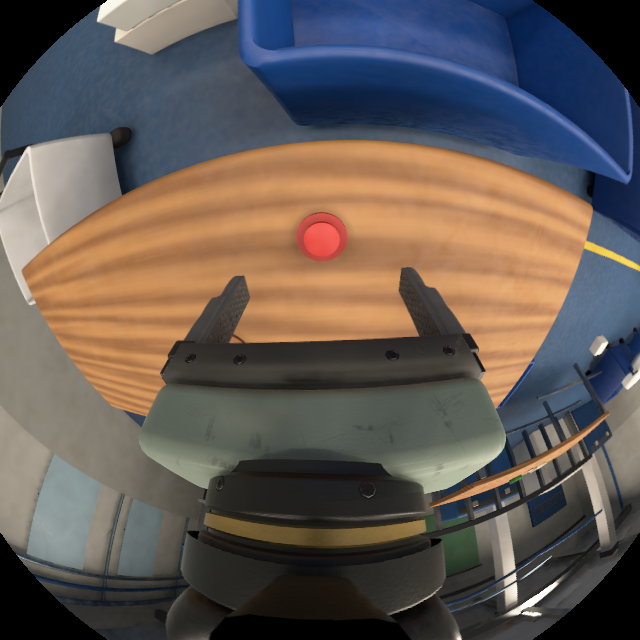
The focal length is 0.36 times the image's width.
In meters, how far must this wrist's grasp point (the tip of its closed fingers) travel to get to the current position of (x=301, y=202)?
0.092

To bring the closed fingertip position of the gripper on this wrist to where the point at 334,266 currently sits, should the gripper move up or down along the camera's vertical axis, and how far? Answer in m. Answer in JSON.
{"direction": "up", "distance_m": 0.029}

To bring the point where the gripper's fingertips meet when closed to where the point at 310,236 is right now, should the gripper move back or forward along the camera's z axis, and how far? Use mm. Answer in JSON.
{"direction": "forward", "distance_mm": 44}

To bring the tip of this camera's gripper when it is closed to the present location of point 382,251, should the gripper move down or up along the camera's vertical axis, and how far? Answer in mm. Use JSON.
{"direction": "up", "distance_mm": 43}

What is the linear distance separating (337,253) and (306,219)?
0.046 m

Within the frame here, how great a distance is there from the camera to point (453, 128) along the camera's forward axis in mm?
452

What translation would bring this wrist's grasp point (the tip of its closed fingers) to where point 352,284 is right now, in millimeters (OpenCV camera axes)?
(34, -12, 88)

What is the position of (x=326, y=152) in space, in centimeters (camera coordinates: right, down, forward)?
(0.6, -14.7, 16.7)

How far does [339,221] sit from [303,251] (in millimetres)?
47

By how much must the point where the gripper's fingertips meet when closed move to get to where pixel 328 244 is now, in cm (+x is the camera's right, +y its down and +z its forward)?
(0.6, -4.4, 4.8)

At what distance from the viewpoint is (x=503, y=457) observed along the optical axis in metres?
2.791

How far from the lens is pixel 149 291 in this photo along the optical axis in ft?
0.845

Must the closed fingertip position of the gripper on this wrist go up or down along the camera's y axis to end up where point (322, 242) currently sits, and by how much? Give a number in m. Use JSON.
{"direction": "up", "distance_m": 0.046}

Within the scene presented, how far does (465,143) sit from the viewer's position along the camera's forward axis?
645mm

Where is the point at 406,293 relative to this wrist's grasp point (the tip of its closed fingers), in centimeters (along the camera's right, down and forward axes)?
(5.5, 1.0, -1.8)

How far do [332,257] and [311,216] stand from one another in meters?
0.047

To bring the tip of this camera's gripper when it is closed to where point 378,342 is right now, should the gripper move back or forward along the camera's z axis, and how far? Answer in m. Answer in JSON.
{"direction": "back", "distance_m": 0.085}

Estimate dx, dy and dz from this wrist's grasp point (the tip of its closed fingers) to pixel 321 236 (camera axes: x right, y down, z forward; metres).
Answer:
(0.000, -0.050, 0.043)

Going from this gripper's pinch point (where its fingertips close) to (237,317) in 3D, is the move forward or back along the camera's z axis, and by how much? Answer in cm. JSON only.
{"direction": "back", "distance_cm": 1.8}

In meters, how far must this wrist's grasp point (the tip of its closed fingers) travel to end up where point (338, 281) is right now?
0.090
